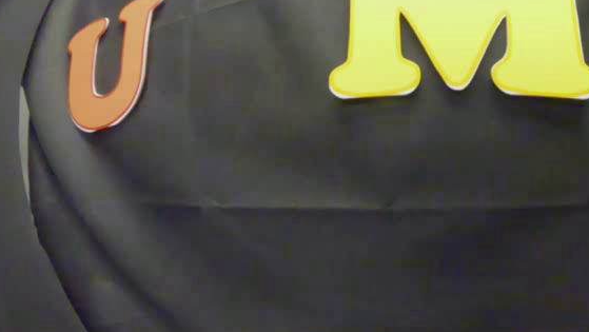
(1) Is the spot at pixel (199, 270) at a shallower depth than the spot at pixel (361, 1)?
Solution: no
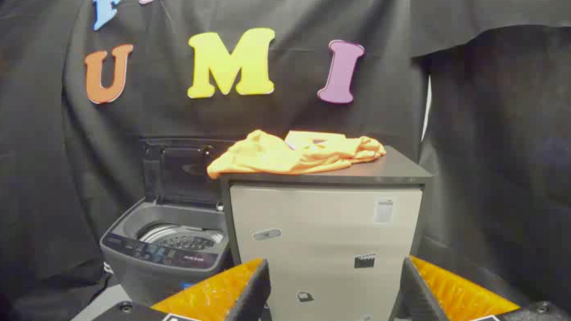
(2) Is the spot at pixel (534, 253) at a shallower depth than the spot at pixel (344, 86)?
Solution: yes
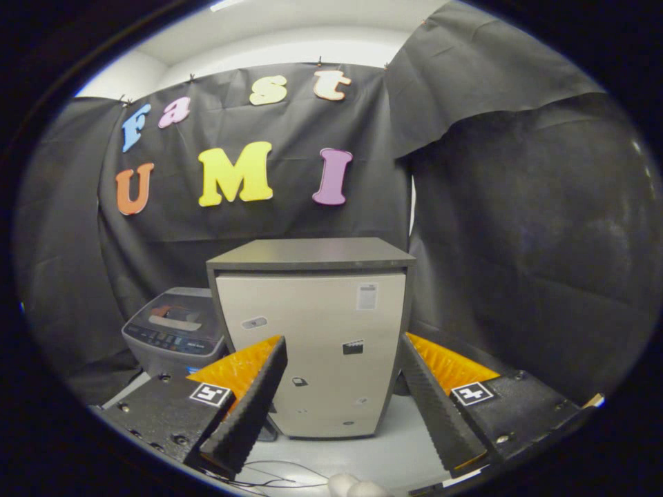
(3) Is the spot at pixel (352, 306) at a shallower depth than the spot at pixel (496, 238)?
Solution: yes
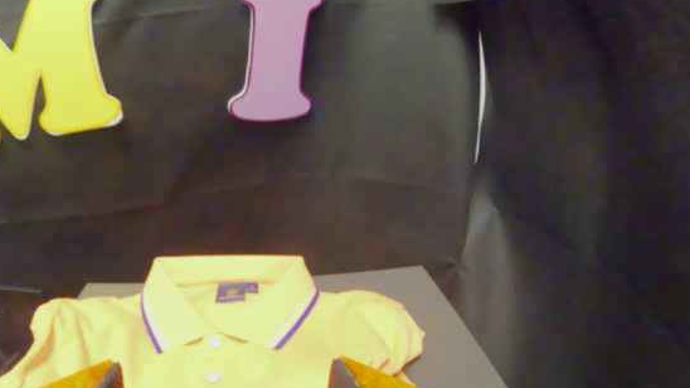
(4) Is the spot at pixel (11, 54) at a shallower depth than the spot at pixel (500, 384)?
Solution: no
